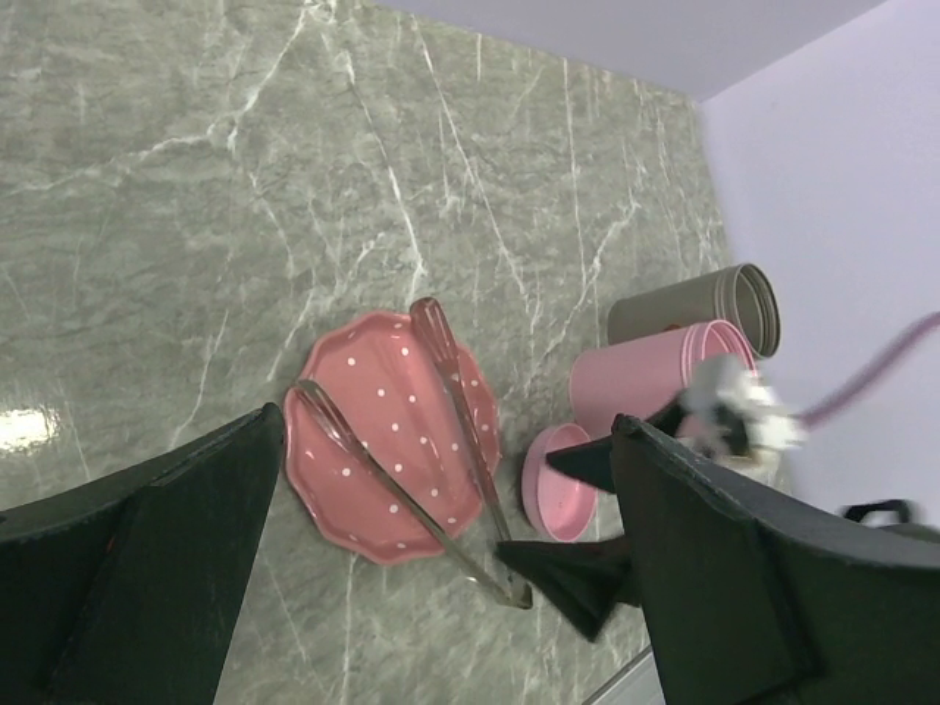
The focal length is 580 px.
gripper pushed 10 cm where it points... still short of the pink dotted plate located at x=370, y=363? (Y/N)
Y
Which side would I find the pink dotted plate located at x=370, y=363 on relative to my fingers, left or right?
left
